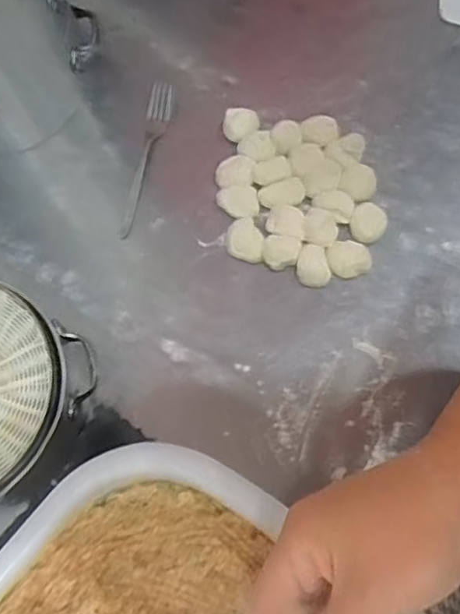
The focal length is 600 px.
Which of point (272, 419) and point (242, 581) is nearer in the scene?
point (242, 581)

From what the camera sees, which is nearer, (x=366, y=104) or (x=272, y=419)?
(x=272, y=419)

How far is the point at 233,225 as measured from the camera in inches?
22.48

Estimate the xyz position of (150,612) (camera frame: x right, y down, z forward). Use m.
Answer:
(-0.046, 0.178, 0.342)

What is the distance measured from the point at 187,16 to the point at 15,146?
22.6 cm

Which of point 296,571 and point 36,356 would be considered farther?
point 36,356

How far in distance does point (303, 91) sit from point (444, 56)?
0.151 m

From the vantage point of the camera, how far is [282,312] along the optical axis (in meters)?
0.549

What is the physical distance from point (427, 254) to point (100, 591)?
39.7 cm

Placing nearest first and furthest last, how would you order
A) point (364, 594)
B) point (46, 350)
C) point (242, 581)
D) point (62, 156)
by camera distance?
point (364, 594)
point (242, 581)
point (46, 350)
point (62, 156)

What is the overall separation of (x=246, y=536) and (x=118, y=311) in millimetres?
253

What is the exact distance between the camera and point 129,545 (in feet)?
1.222

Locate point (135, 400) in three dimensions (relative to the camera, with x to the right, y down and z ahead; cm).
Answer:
(-8.3, 8.3, 53.2)

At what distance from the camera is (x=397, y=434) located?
0.501m

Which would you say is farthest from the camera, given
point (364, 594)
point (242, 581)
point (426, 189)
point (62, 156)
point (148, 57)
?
point (62, 156)

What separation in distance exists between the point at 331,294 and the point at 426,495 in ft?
1.032

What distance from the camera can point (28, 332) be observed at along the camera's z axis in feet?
1.643

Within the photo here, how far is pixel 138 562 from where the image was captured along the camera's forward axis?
14.44 inches

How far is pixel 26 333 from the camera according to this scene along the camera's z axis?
50.1 cm

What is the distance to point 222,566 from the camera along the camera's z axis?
0.350 metres

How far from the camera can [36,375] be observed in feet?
1.615

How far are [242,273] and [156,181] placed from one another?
128 millimetres

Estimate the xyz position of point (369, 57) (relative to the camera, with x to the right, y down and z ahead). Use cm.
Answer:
(14.3, -25.3, 63.0)
